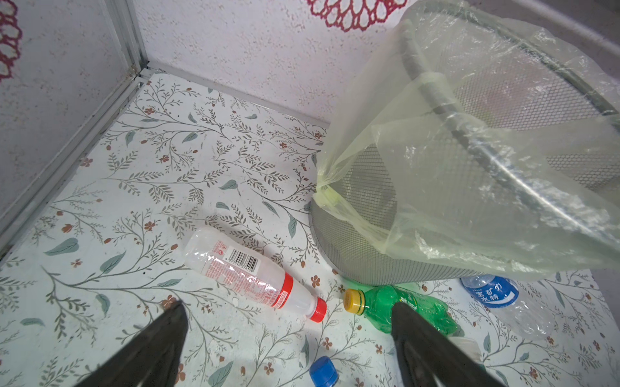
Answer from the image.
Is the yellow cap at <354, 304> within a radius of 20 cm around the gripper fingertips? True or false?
False.
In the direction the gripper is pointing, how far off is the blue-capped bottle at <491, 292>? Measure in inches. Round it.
Around 8 in.
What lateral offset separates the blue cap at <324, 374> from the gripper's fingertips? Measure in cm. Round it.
Right: 3 cm.
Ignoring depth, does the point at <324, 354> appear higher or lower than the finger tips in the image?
Lower.
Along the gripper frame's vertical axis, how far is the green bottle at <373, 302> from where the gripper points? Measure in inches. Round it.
Down: 7 in.
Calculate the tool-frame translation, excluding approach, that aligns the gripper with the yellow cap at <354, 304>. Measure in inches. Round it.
Right: 3 in, down: 7 in.
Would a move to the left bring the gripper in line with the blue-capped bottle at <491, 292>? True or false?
False.
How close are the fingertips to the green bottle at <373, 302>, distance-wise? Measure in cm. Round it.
Around 26 cm.
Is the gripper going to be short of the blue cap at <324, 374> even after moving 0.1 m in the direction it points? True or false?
False.
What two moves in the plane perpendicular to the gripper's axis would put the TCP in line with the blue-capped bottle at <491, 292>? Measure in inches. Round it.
Right: 13 in, down: 9 in.
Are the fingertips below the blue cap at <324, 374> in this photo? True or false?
False.
